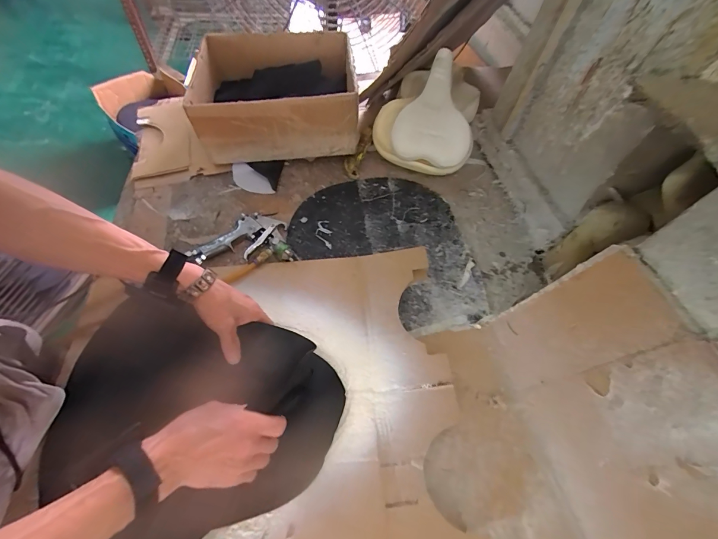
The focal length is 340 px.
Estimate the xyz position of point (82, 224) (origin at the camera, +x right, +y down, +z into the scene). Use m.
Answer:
(-0.305, -0.050, 0.372)

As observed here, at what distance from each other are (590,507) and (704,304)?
0.30 meters

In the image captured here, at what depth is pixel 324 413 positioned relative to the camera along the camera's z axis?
0.49 metres

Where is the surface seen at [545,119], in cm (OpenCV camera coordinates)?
(36.3, -29.3, 65.9)

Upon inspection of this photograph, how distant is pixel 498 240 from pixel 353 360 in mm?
377

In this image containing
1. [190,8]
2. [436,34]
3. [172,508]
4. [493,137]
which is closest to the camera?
[172,508]

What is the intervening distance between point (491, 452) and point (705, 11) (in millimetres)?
611

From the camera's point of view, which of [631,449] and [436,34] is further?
[436,34]

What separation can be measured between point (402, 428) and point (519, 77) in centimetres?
71.8

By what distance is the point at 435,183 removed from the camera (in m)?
0.75

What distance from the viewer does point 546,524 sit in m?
0.45

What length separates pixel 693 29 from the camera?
40.6cm

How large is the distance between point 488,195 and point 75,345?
812mm

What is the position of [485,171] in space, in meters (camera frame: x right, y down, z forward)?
(0.291, -0.224, 0.776)

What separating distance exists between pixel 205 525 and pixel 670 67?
2.679 ft

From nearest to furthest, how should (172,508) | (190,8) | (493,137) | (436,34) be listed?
1. (172,508)
2. (436,34)
3. (493,137)
4. (190,8)

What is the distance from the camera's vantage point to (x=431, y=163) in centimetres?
70.4

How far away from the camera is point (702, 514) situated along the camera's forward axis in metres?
0.36

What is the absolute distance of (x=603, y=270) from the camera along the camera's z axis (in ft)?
1.39

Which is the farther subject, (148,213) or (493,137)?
(493,137)

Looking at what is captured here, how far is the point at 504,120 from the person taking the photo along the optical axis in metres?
0.77

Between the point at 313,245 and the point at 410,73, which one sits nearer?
the point at 313,245

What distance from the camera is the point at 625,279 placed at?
41.0cm
